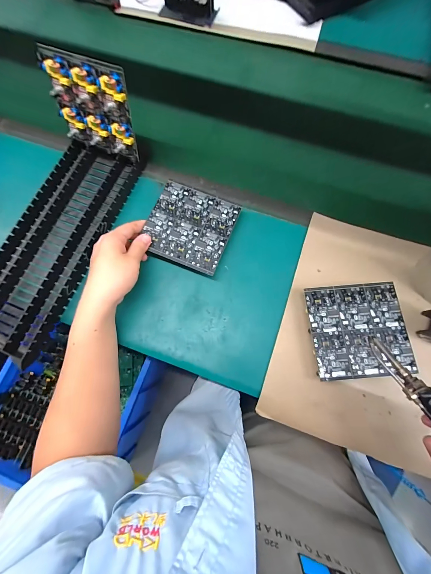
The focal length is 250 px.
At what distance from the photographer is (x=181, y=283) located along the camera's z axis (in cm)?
42.7

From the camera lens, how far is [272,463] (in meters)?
0.33

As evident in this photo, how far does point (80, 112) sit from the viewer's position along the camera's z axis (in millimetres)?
417

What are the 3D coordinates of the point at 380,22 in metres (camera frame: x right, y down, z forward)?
(0.386, -0.618, 0.594)

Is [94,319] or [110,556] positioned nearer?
[110,556]

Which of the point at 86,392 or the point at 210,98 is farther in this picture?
the point at 210,98

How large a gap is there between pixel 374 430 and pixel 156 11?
3.241 ft

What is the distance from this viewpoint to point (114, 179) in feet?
1.55

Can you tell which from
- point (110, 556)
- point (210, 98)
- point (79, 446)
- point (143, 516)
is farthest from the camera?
point (210, 98)

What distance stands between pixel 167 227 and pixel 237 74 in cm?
41.0

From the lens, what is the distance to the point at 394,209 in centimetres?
47.6

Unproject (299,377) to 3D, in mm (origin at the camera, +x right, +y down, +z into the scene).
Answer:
(131, 141, 396)

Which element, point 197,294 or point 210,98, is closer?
point 197,294

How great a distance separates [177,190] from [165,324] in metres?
0.23

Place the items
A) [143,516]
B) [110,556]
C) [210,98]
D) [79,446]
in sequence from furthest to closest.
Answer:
[210,98] → [79,446] → [143,516] → [110,556]

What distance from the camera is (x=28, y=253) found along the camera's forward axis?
434 mm

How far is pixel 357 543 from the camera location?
249mm

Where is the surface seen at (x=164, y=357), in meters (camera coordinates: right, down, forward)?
(-0.082, 0.113, 0.408)

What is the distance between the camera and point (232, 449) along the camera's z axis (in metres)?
0.28

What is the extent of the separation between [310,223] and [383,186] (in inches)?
7.22

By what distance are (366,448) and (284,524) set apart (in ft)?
0.67

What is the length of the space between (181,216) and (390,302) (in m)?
0.36
